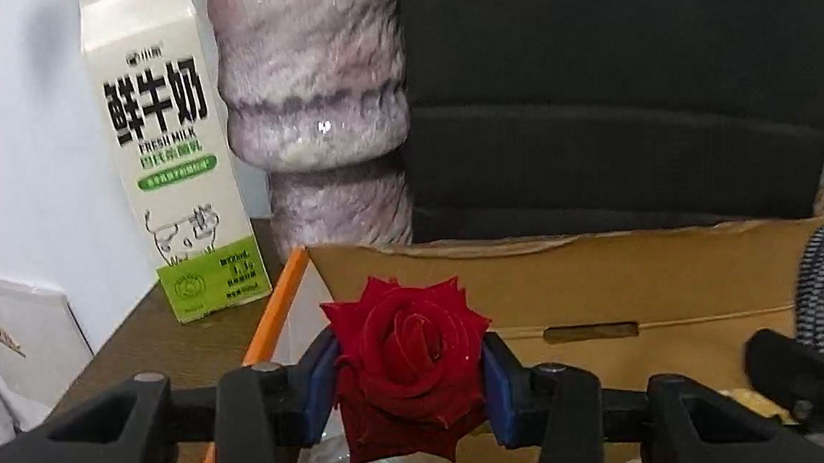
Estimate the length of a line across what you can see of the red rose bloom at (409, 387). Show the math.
Actual span ~ 4.5 cm
Edges: (404, 285), (413, 453)
Span in the image = sqrt((413 - 404)**2 + (453 - 285)**2) = 168 px
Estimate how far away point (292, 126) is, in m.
0.30
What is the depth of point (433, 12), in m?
0.27
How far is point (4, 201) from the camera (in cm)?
59.4
